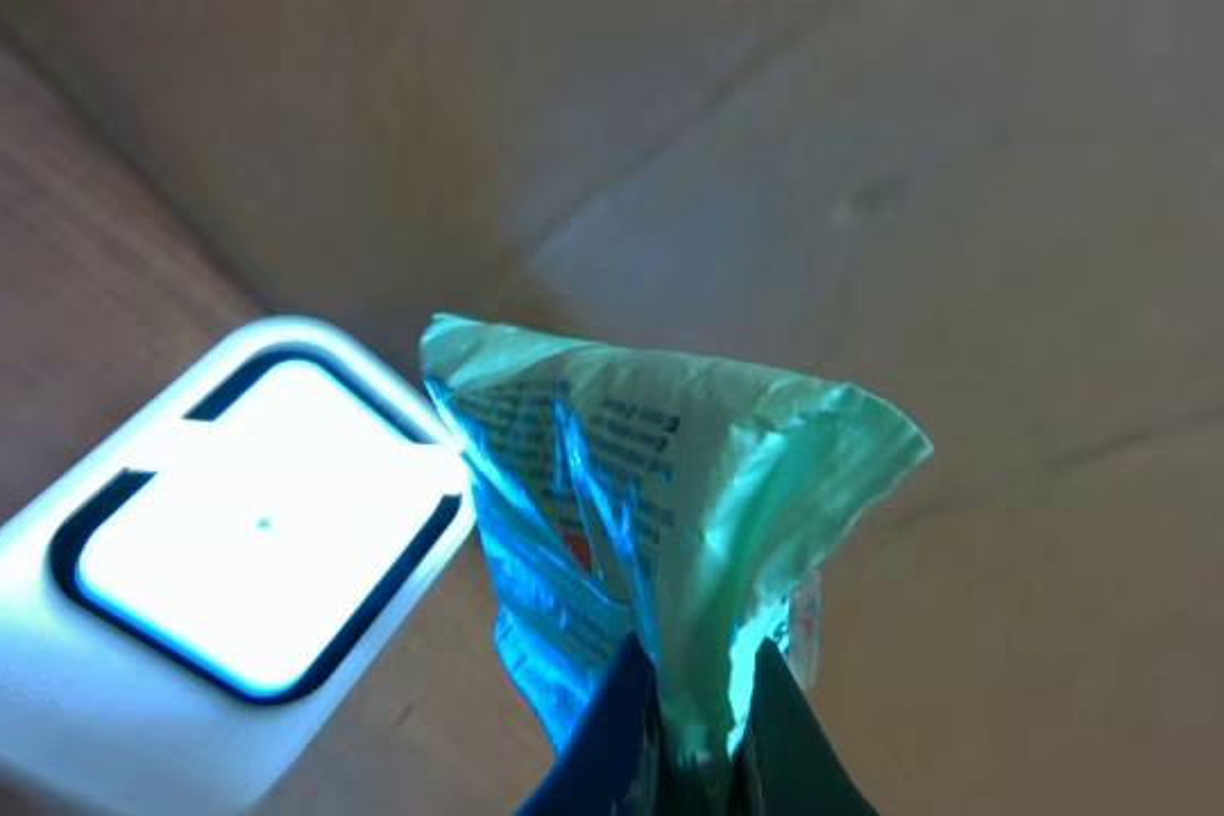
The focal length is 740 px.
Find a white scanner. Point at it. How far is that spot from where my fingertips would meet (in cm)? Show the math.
Where the fingertips would meet: pixel (708, 675), depth ~ 9.5 cm
White scanner: pixel (241, 533), depth ~ 19.1 cm
Ahead = object depth - fingertip depth = 19.1 - 9.5 = 9.6 cm
Right of the fingertips ~ -12.2 cm
Down from the fingertips ~ -0.1 cm
Straight-line distance = sqrt(ahead**2 + right**2 + down**2) = sqrt(9.6**2 + (-12.2)**2 + (-0.1)**2) = 15.5 cm
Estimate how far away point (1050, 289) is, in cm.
18.8
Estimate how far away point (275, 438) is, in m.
0.20
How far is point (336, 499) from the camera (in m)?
0.21
